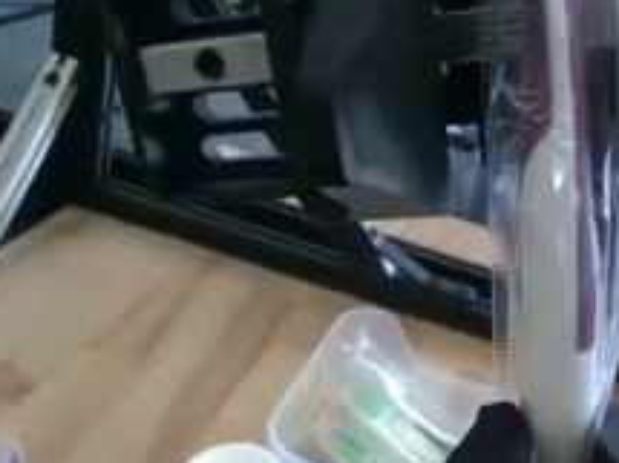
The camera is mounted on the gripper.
Q: Of point column 156, row 381 and point column 251, row 102, which is a longer way from the camera?
A: Point column 156, row 381 is the farther one.
Q: From where the camera stands, is point column 464, row 309 or point column 205, row 79 closer?
A: point column 205, row 79
Q: Estimate the distance from the camera to point column 87, row 188. [metres] Round it.
A: Depth: 0.70 metres.
Q: Measure the straight-line distance from point column 205, row 79 to point column 240, row 194. [metres] Round it.
A: 0.03 metres
Q: Between point column 240, row 194 and point column 205, row 358, how much farther out is the latter? [metres] Round it.
A: by 0.36 metres
Q: How far does point column 156, row 381 sit from point column 205, row 358? [metres] Round it.
A: Somewhere around 0.04 metres.
